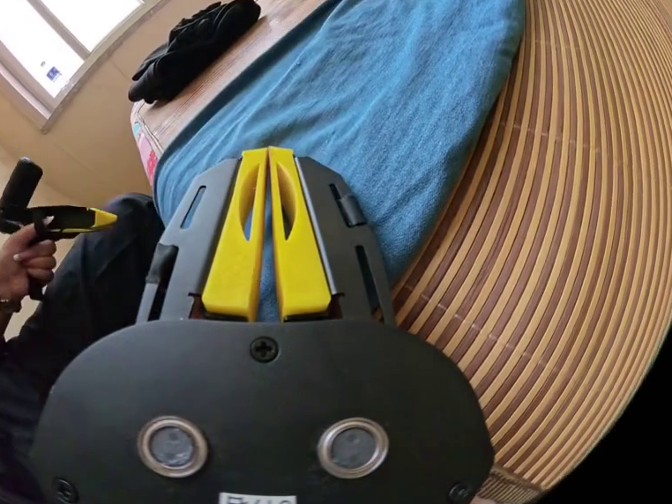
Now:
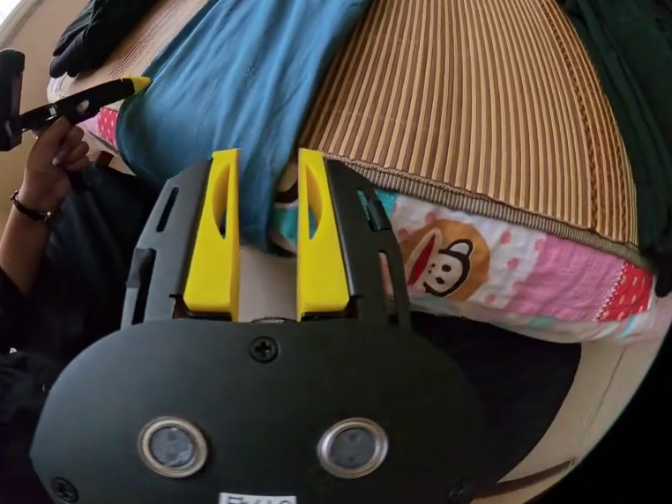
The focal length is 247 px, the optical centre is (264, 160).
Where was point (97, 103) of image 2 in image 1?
moved
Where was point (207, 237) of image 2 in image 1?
moved
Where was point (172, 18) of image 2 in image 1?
[246, 56]
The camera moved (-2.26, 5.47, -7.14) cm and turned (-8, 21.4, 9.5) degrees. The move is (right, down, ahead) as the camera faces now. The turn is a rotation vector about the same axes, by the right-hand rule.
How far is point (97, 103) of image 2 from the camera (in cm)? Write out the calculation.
In image 1: it moved, so can't triangulate
Estimated depth ≈ 22.3 cm
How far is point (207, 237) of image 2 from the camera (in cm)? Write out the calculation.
In image 1: it moved, so can't triangulate
Estimated depth ≈ 7.5 cm
